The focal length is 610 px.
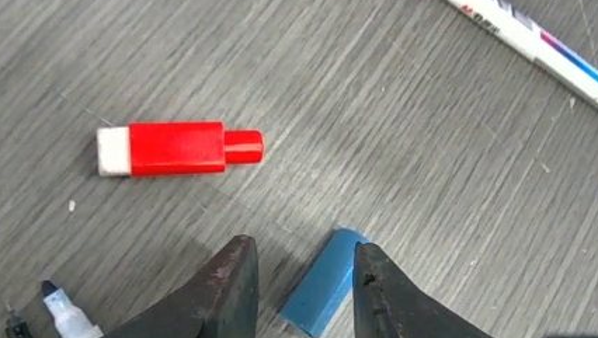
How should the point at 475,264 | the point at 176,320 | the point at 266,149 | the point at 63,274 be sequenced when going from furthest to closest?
the point at 475,264
the point at 266,149
the point at 63,274
the point at 176,320

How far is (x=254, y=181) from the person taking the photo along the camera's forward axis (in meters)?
0.168

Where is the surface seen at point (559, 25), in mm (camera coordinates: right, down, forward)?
(91, -50, 210)

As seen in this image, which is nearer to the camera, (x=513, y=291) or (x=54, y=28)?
(x=54, y=28)

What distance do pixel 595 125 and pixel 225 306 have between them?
0.553ft

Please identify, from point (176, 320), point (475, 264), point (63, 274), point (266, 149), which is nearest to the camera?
point (176, 320)

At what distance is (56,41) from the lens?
0.153m

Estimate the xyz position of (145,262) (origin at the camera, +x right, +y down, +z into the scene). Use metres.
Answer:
(-0.039, 0.024, 0.156)

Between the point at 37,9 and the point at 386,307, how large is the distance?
4.54 inches

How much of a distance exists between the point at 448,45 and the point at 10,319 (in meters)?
0.146

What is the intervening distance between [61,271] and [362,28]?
10.8cm

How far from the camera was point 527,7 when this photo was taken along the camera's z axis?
206 mm

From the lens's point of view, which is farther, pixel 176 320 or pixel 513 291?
pixel 513 291

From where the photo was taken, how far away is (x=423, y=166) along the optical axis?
0.612 feet

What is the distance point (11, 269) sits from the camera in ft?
0.477

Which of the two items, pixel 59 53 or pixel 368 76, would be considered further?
pixel 368 76

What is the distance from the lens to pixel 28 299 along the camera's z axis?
14.6 cm

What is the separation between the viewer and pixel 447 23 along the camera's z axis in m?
0.194

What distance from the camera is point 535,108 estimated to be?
0.203 m

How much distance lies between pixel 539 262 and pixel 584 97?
5.9cm

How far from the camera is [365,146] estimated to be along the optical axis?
0.180m

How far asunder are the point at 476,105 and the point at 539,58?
2.7 centimetres

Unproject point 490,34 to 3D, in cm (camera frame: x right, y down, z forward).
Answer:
(6.3, -4.5, 19.9)
